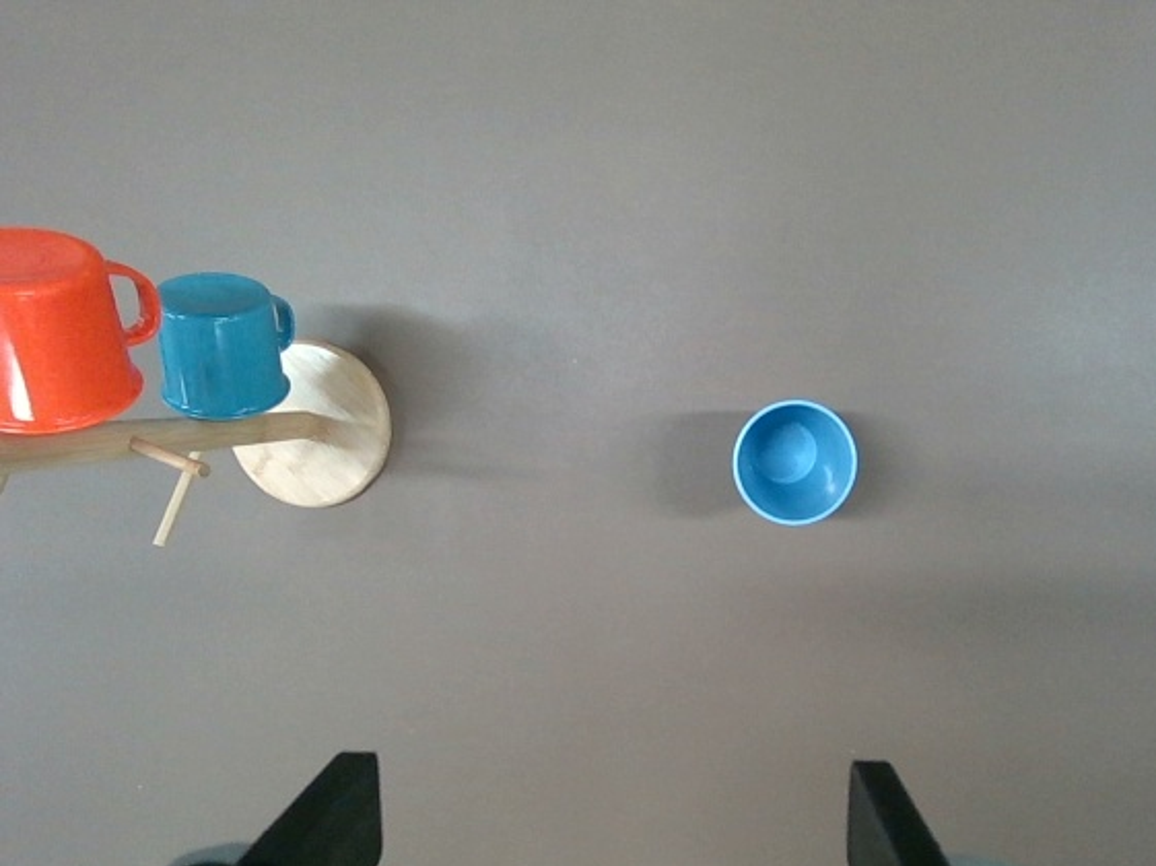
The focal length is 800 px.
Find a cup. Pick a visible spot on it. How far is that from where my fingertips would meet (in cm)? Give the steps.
Where the fingertips would meet: at (615, 805), depth ≈ 16.4 cm
Cup: at (71, 376), depth ≈ 35.0 cm
Forward = object depth − fingertip depth = 35.0 − 16.4 = 18.6 cm
Right of the fingertips ≈ -25.3 cm
Down from the fingertips ≈ -11.9 cm
Straight-line distance = √(forward² + right² + down²) = √(18.6² + (-25.3)² + (-11.9)²) = 33.6 cm
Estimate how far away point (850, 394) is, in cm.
59.8
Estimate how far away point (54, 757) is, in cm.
68.8
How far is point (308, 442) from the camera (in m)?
0.62
